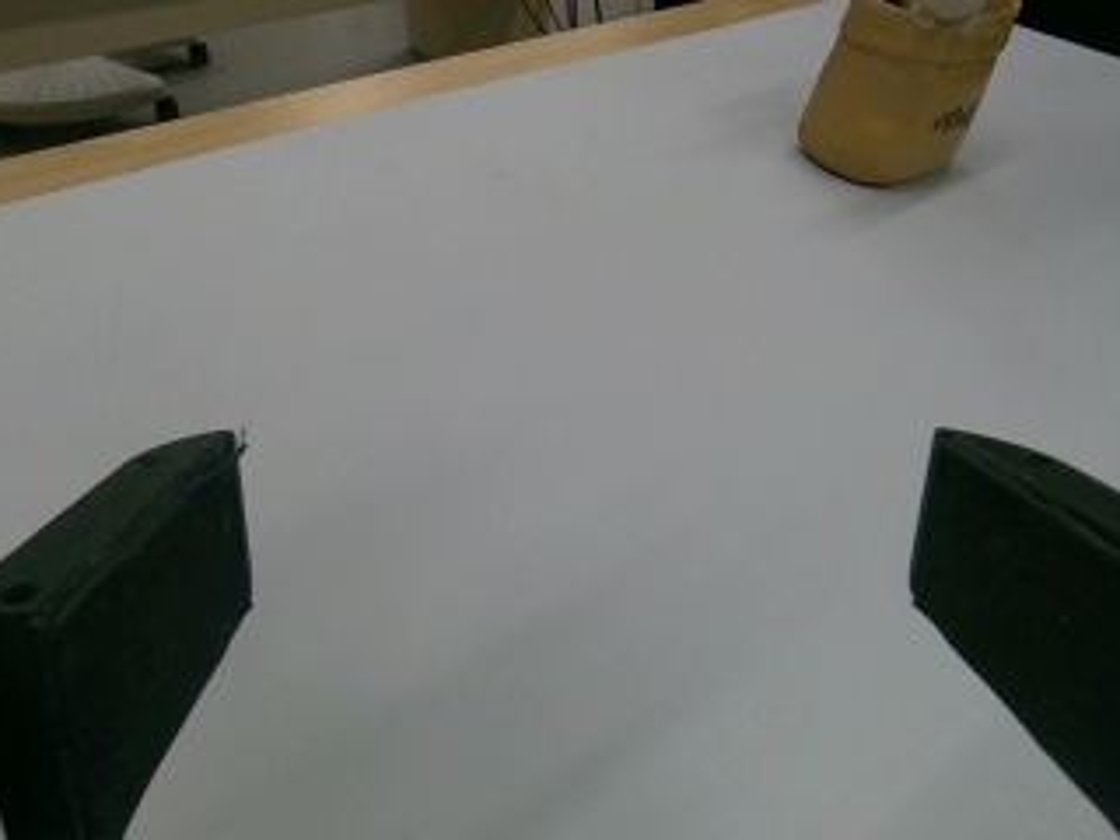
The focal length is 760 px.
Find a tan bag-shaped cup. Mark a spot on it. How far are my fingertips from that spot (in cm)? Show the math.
Where the fingertips would meet: pixel (566, 470), depth ≈ 11.4 cm
Tan bag-shaped cup: pixel (904, 78), depth ≈ 33.9 cm
Forward = object depth - fingertip depth = 33.9 - 11.4 = 22.5 cm
Right of the fingertips ≈ 17.2 cm
Down from the fingertips ≈ -16.1 cm
Straight-line distance = √(forward² + right² + down²) = √(22.5² + 17.2² + (-16.1)²) = 32.6 cm
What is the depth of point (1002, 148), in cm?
40.6
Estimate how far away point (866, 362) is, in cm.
28.1
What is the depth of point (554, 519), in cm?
22.8
